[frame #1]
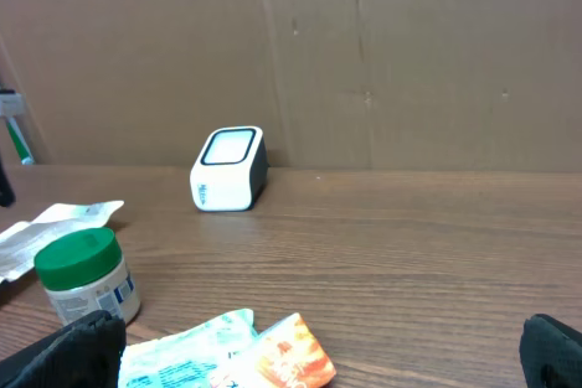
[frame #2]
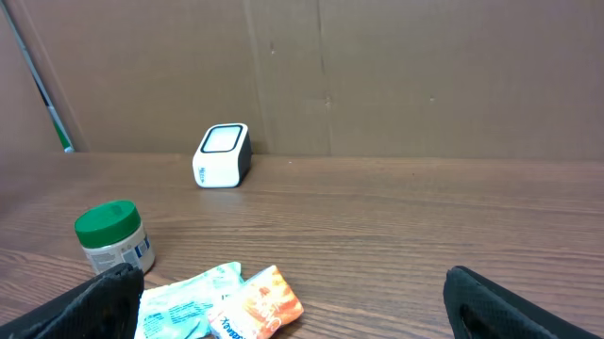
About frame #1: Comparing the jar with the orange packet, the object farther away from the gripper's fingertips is the jar.
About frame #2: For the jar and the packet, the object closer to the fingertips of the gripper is the packet.
